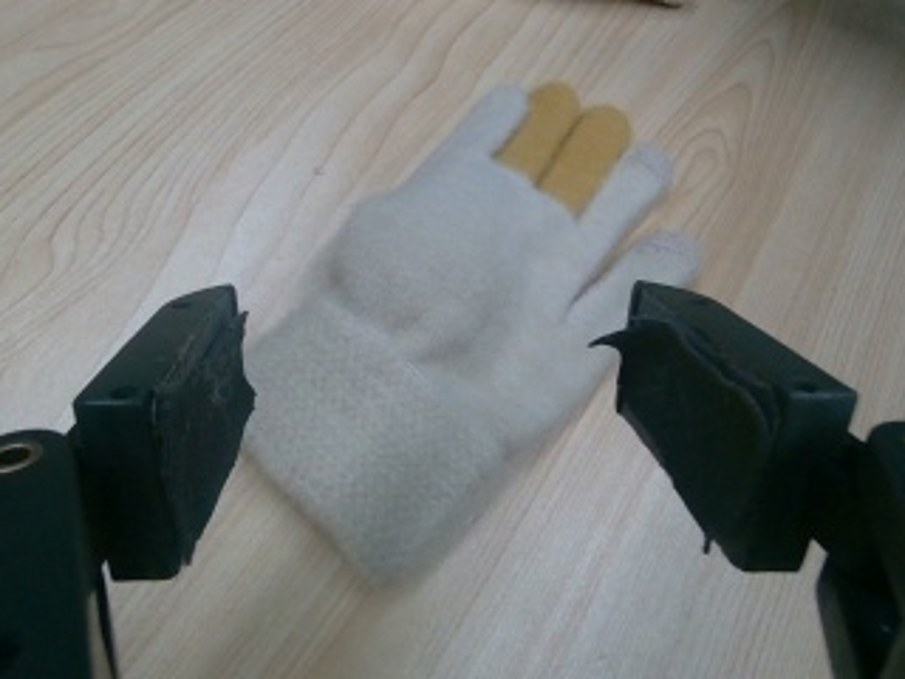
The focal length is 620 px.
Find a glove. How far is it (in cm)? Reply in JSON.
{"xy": [425, 369], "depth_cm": 18.0}
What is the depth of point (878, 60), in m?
0.300
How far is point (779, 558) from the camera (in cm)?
7.7
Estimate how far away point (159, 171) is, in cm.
21.9
